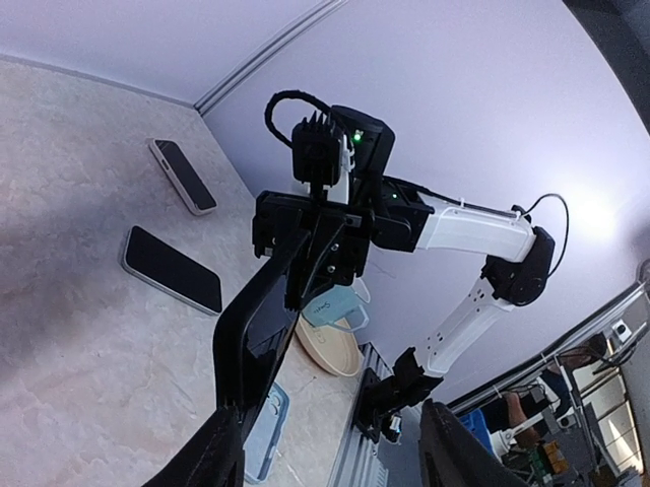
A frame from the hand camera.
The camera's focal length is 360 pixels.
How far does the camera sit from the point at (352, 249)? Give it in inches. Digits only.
12.0

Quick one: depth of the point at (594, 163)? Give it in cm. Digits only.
66.7

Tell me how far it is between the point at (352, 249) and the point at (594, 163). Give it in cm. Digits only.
73.5

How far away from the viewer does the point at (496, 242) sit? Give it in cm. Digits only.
43.1

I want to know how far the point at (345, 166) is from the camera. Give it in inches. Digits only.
10.8

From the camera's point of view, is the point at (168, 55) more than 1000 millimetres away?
nope

